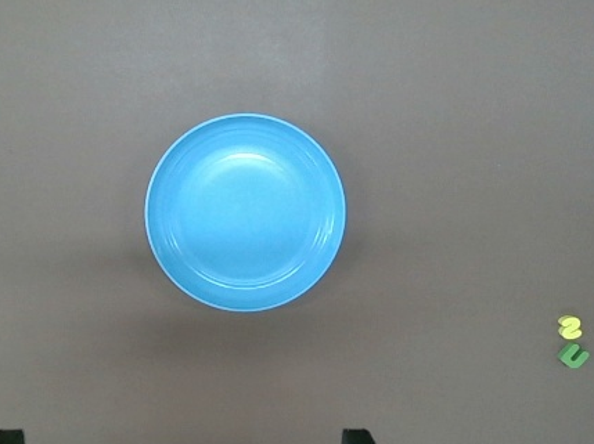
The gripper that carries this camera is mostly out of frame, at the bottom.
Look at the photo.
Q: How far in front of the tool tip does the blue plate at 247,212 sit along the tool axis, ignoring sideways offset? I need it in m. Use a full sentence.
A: The along-axis distance from the fingertips to the blue plate at 247,212 works out to 0.386 m.
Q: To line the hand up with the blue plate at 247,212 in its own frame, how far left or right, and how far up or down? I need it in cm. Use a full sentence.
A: The alignment correction needed for the blue plate at 247,212 in the tool frame is 3.8 cm to the right and 5.5 cm up.
